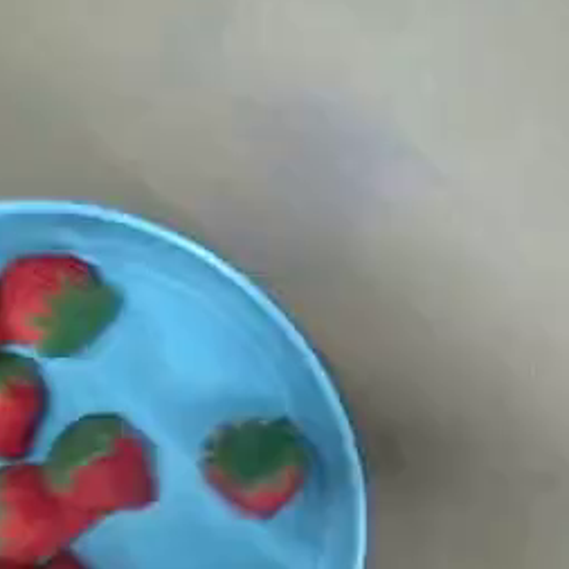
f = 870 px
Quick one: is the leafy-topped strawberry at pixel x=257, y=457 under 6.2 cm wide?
yep
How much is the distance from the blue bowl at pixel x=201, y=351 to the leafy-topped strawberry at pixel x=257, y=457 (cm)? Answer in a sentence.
In the real scene, the blue bowl at pixel x=201, y=351 and the leafy-topped strawberry at pixel x=257, y=457 are separated by 4.2 cm, point to point.
